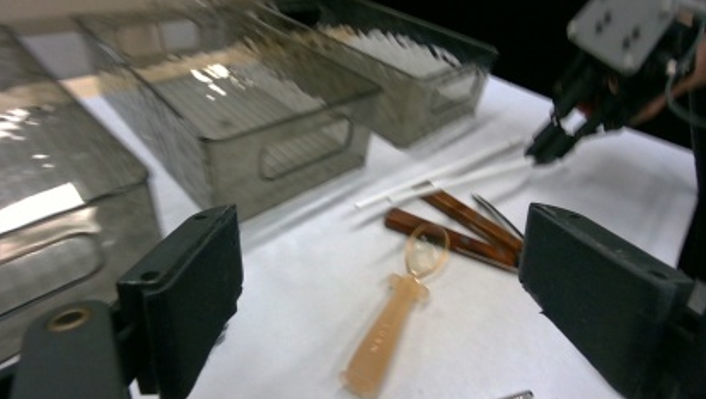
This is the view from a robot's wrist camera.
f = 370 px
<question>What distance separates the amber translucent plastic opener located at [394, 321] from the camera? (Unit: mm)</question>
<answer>213</answer>
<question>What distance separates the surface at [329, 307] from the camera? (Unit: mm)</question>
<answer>228</answer>
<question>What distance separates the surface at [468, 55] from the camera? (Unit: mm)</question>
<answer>438</answer>
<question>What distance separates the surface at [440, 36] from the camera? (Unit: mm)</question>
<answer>456</answer>
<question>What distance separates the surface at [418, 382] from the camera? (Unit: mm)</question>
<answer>200</answer>
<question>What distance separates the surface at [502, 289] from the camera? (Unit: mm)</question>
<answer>256</answer>
